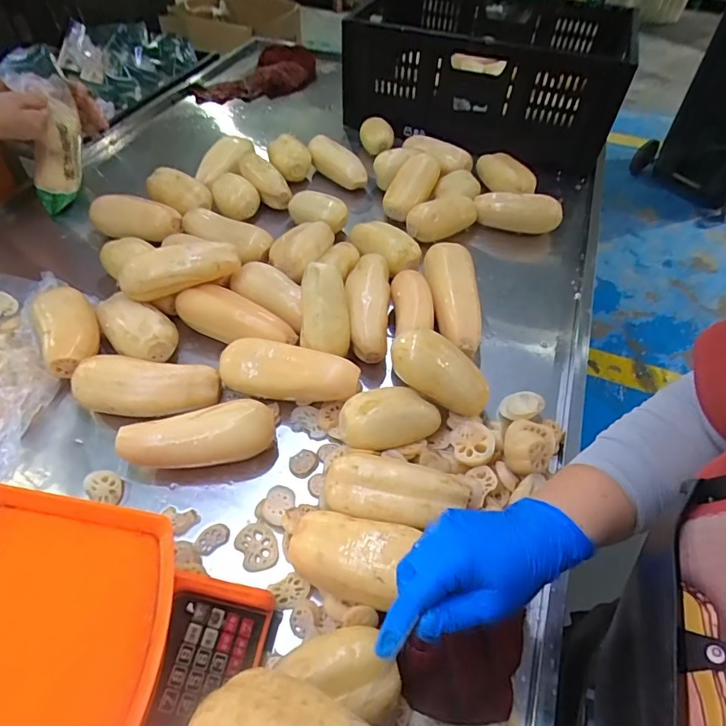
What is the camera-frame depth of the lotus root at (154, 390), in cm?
59.1
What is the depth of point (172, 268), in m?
0.635
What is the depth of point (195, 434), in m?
0.528
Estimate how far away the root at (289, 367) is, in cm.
61.1
